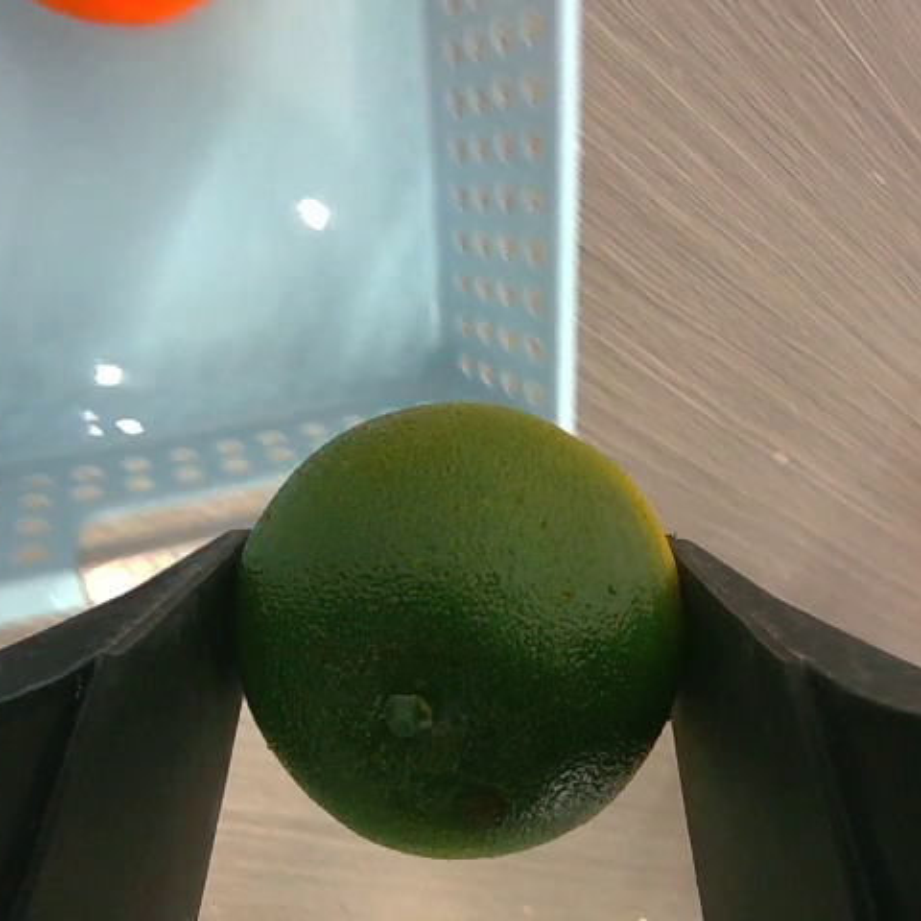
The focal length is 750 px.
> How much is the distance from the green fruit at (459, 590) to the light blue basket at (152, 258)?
19.2 centimeters
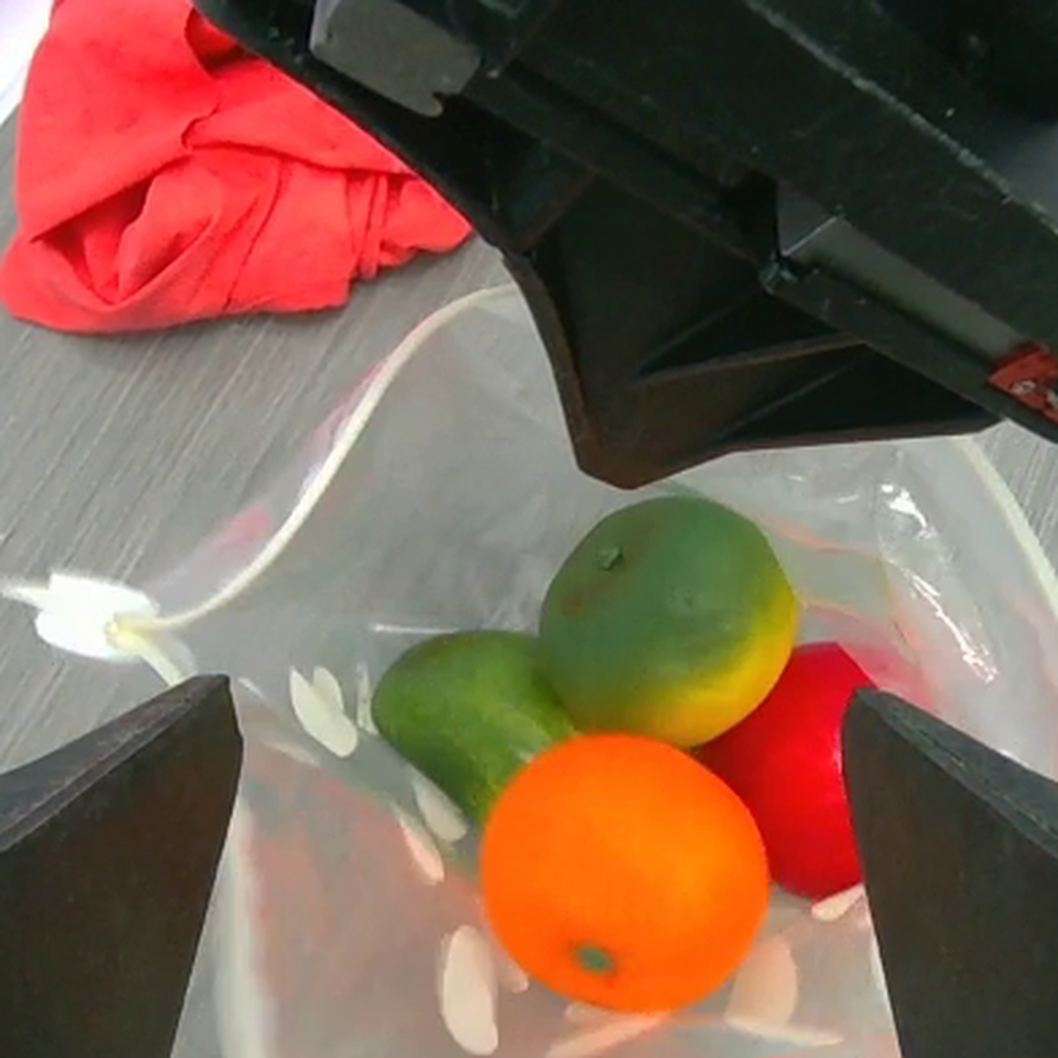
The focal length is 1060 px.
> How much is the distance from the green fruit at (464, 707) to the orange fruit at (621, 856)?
7.9 centimeters
